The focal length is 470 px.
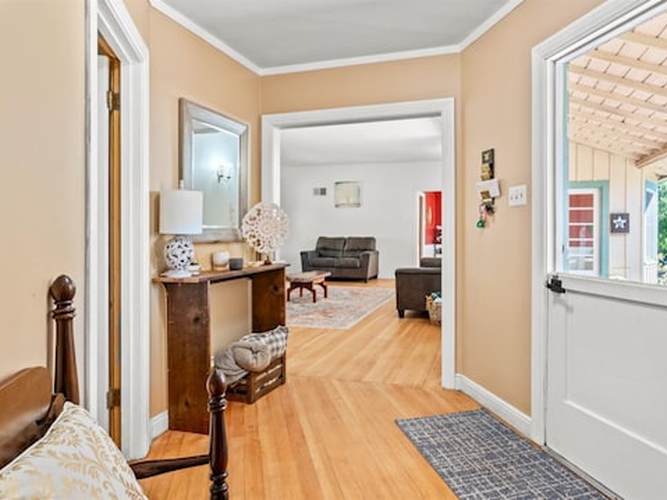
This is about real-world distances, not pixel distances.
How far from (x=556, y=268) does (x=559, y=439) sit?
838 millimetres

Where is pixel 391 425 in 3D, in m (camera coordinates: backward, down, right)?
(-2.67, 1.00, 0.33)

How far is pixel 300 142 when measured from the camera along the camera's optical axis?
313 inches

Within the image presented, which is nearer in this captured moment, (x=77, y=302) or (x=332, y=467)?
(x=77, y=302)

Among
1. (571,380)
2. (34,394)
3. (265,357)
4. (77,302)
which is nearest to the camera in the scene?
(34,394)

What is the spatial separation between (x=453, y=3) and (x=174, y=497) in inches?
111

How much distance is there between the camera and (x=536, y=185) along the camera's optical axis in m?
2.38

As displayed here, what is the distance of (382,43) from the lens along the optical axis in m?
3.20

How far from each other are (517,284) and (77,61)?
2.25m

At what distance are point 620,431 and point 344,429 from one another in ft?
4.52

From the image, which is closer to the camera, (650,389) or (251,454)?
(650,389)

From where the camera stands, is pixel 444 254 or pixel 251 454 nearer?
pixel 251 454

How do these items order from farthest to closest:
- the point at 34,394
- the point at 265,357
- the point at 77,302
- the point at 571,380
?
1. the point at 265,357
2. the point at 571,380
3. the point at 77,302
4. the point at 34,394

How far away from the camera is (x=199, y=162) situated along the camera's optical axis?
2.99m

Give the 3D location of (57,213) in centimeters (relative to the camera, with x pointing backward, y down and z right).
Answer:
(-138, -10, -77)

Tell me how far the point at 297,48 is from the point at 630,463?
3.05m

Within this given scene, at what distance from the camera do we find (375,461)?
2.26 m

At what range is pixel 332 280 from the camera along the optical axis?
9985 mm

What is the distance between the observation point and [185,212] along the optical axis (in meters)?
2.56

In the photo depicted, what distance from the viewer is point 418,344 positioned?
455cm

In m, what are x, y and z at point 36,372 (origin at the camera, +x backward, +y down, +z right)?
(-1.13, 0.28, -0.67)

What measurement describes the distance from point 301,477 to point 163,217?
4.80 feet

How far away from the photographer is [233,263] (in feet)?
9.96
